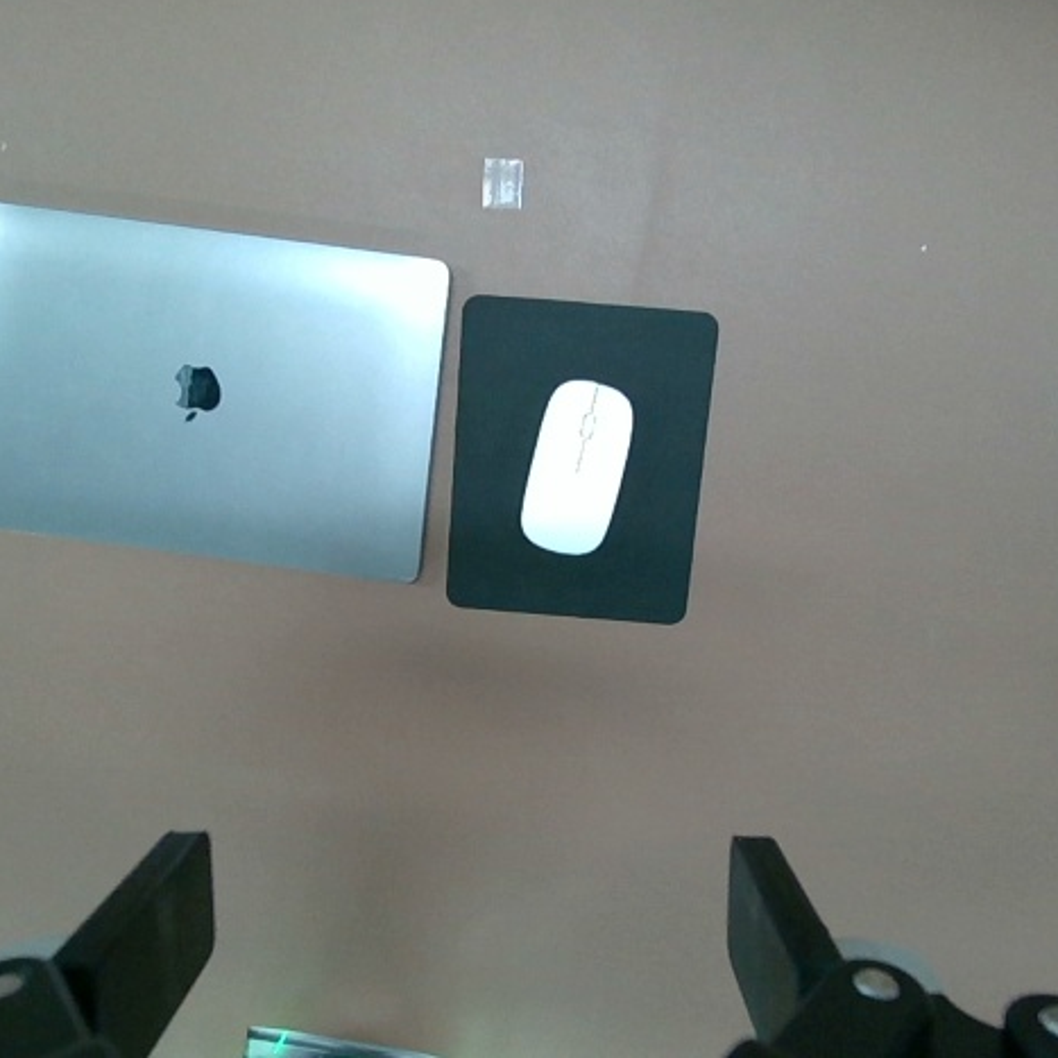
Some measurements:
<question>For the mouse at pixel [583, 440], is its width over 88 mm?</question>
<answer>no</answer>
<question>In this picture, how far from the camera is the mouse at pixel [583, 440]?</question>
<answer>570 mm</answer>
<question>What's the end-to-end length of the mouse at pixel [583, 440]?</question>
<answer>113 mm</answer>
